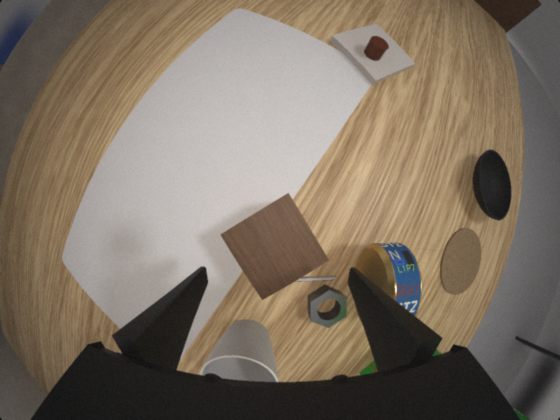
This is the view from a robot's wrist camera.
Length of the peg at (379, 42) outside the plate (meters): 0.026 metres
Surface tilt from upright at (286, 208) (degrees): 90 degrees
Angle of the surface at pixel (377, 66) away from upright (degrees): 90 degrees
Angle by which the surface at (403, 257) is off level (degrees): 52 degrees
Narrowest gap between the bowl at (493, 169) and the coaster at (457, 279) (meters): 0.031 metres
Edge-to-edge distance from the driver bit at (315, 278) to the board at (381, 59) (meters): 0.240 metres
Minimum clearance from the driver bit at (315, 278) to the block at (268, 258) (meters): 0.013 metres
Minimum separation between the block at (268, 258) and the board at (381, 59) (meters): 0.190 metres
